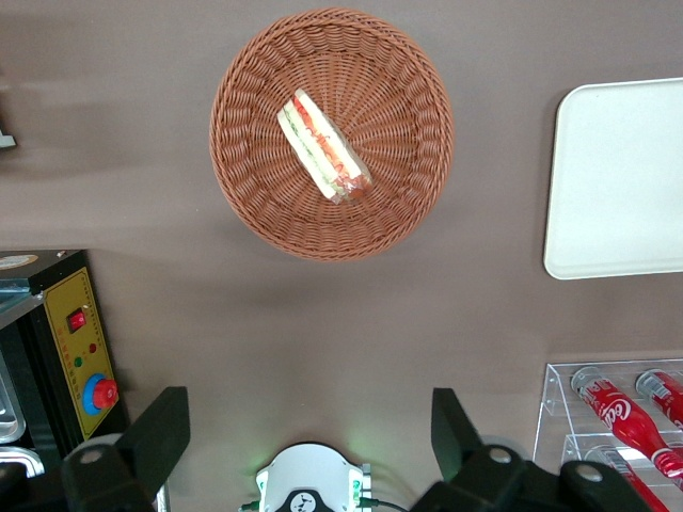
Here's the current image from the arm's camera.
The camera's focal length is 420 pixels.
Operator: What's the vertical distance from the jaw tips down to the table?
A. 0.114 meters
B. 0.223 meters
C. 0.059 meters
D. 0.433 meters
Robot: D.
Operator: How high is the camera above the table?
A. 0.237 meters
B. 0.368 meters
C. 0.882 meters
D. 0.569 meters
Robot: D.
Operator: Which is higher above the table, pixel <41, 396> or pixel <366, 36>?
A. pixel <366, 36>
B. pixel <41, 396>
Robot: B.
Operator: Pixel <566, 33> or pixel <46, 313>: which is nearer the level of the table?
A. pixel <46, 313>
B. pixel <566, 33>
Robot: B.
